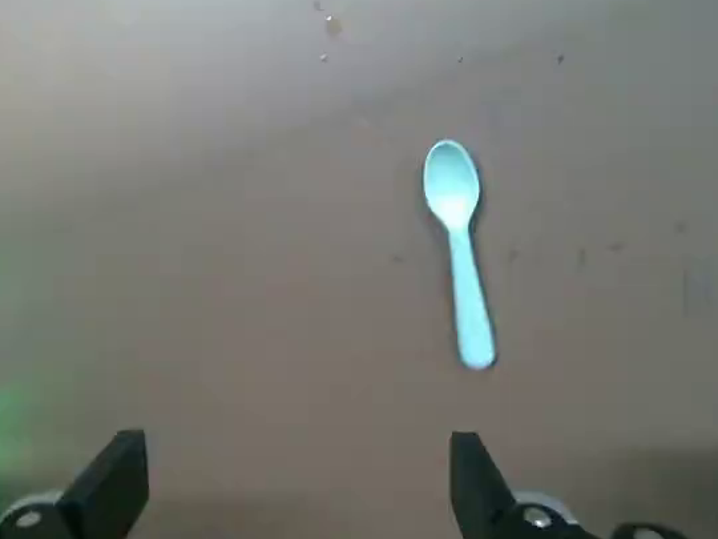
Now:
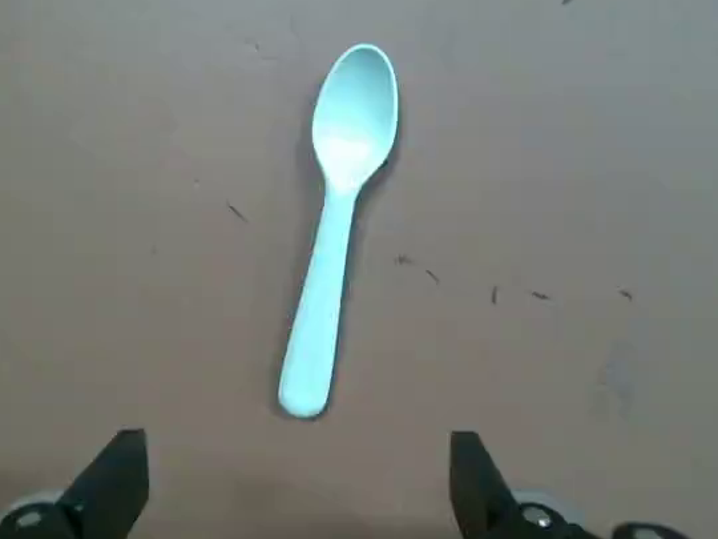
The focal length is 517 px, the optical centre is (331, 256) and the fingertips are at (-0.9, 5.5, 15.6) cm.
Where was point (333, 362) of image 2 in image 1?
[491, 331]
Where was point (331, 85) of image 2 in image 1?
[429, 170]
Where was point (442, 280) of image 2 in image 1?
[543, 258]
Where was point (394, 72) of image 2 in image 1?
[464, 149]
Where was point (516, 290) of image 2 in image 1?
[597, 247]
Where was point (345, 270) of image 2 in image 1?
[477, 273]
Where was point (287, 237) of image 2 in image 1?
[430, 263]
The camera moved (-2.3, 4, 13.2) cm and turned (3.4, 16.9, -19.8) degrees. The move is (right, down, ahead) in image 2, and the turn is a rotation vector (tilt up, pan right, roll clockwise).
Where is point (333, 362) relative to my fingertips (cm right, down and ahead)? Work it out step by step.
In image 1: (491, 331)
Lens distortion: small
Without the rotation = (491, 331) rotated by (-3.4, -16.9, 19.8) degrees = (299, 382)
Parallax in x = 299 - 333 = -34 px
Pixels from centre = 299 - 331 = -32 px
Depth = (focal length × move right - pixels from centre × move ahead) / parallax = (517 × (-2.3) - (-32) × 13.2) / (-34) = (-1189.1 - (-422.4)) / (-34) = -766.7 / (-34) = 22.6 cm
Right of the camera = (x - centre x) × depth / focal length = (333 - 331) × 22.6 / 517 = 0.1 cm
Down from the camera = (y - centre y) × depth / focal length = (362 - 256) × 22.6 / 517 = 4.6 cm
Offset = (right, down, depth) - fingertips = (0.1, 4.6, 22.6) - (-0.9, 5.5, 15.6) = (1.0, -0.9, 7.0) cm
Between the fingers? no
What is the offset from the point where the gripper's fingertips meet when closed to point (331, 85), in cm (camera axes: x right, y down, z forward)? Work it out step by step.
In image 1: (429, 170)
Lens distortion: small
Without the rotation = (429, 170) rotated by (-3.4, -16.9, 19.8) degrees = (295, 214)
Parallax in y = 214 - 85 = 129 px
Pixels from centre = 214 - 256 = -42 px
Depth = (focal length × move down - pixels from centre × move ahead) / parallax = (517 × 4 - (-42) × 13.2) / 129 = (2068 - (-554.4)) / 129 = 2622.4 / 129 = 20.3 cm
Right of the camera = (x - centre x) × depth / focal length = (331 - 331) × 20.3 / 517 = 0.0 cm
Down from the camera = (y - centre y) × depth / focal length = (85 - 256) × 20.3 / 517 = -6.7 cm
Offset = (right, down, depth) - fingertips = (0.0, -6.7, 20.3) - (-0.9, 5.5, 15.6) = (0.9, -12.2, 4.7) cm
Between the fingers? no
